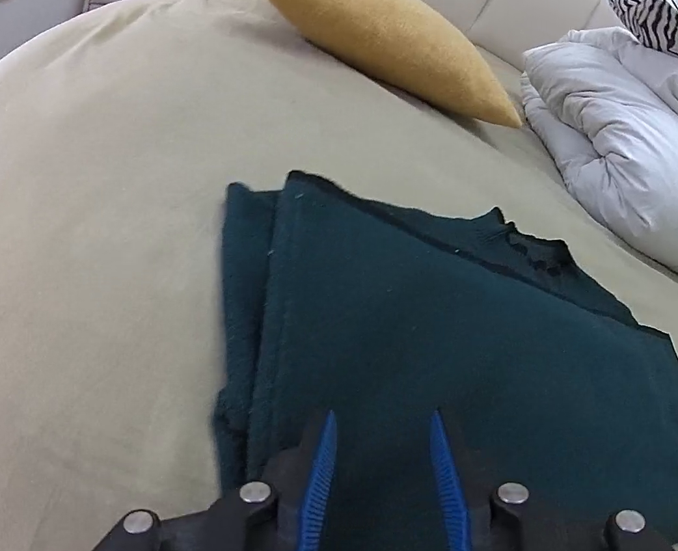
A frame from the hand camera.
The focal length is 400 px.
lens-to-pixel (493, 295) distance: 26.0cm
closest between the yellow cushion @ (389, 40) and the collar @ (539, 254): the collar
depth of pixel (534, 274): 31.2cm
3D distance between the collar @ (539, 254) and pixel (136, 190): 33.2cm
